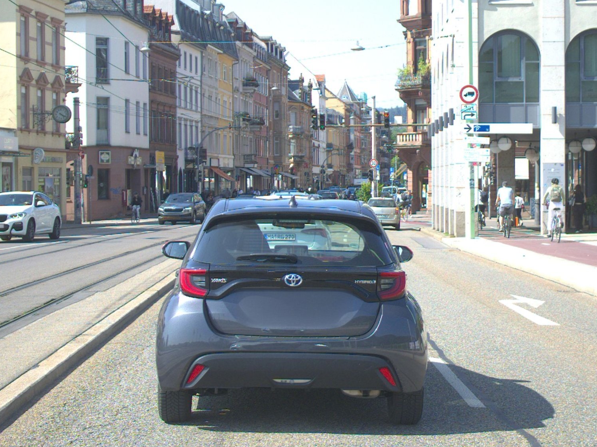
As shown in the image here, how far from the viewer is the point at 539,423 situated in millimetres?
9262

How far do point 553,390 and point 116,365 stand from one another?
3742 mm

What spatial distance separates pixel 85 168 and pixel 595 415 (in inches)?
2778

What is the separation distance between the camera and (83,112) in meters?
69.1

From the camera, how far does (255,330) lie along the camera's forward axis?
27.3 feet

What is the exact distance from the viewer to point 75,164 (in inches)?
2922

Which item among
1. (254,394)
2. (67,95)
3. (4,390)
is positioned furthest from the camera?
(67,95)

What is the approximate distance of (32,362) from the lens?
37.3 ft

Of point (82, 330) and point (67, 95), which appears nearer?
point (82, 330)

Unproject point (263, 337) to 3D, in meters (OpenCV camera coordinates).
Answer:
(-0.21, 0.69, 8.31)

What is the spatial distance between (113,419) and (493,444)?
2578 mm

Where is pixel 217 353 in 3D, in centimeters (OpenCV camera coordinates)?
(-49, 79, 826)

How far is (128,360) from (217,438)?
12.7 feet

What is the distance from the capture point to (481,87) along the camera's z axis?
41204 mm

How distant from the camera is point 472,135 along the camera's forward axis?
44841 mm

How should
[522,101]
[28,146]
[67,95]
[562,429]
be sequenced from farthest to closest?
[67,95]
[28,146]
[522,101]
[562,429]

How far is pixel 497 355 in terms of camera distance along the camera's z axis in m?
13.1

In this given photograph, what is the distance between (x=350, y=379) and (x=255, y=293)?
2.55ft

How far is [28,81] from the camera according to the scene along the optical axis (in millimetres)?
66678

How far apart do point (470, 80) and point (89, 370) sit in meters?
34.8

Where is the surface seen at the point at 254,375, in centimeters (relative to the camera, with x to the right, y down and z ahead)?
(-27, 91, 824)

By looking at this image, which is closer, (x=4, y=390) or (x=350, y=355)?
(x=350, y=355)

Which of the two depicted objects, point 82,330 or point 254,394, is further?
point 82,330
